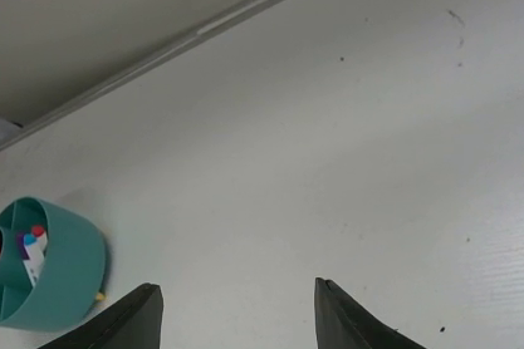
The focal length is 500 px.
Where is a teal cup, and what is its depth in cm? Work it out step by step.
Location: (55, 305)
Edge pixels: (21, 328), (62, 209)
Apparent size = sqrt((62 - 21)^2 + (328 - 209)^2) = 126 px
Actual size: about 13.4 cm
Depth = focal length * actual size / apparent size = 500 * 13.4 / 126 = 53.2 cm
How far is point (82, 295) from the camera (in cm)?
55.5
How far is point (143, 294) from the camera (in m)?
0.132
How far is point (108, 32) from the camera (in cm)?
67.8
